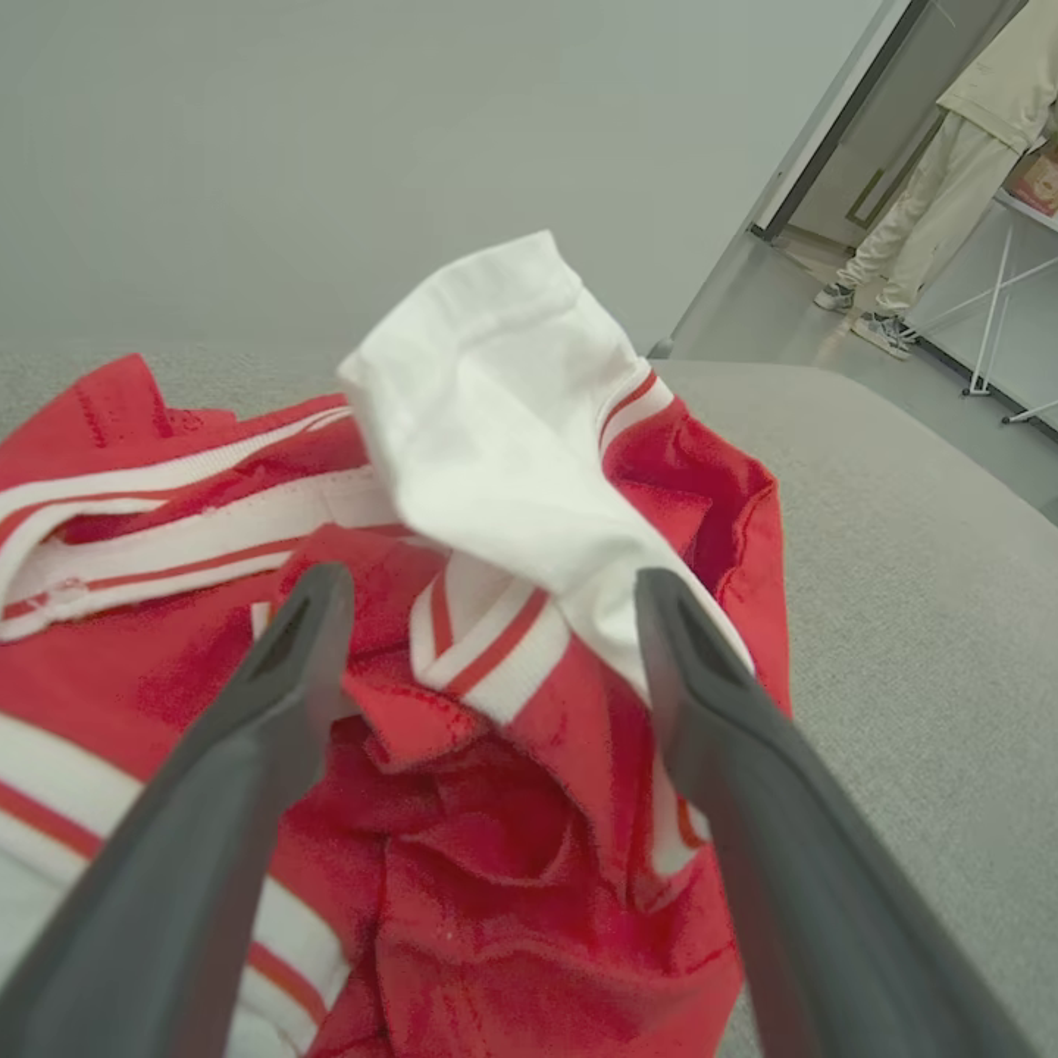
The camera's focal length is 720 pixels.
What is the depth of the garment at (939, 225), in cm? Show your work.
Physical size ≈ 29.6 cm
Endpoints: (898, 198), (962, 241)
Size in pixels = √((962 - 898)² + (241 - 198)²) = 77 px
Distance = focal length · physical size / size in pixels = 720 · 29.6 / 77 = 276.8 cm
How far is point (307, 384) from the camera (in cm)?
35.3
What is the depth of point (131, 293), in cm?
58.4
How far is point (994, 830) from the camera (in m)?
0.313
